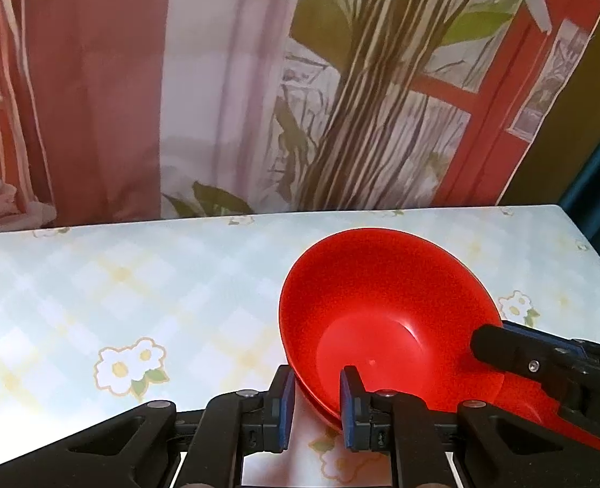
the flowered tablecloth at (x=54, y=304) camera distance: 0.22 metres.
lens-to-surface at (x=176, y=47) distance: 0.26 metres.
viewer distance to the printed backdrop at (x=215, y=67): 0.27 metres.
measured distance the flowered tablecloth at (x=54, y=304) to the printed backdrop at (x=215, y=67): 0.20 metres.
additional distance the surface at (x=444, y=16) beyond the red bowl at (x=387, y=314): 0.04 metres.
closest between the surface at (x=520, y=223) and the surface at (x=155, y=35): The surface at (x=155, y=35).
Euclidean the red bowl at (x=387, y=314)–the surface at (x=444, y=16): 0.23 metres.
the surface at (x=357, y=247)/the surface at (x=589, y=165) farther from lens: The surface at (x=589, y=165).
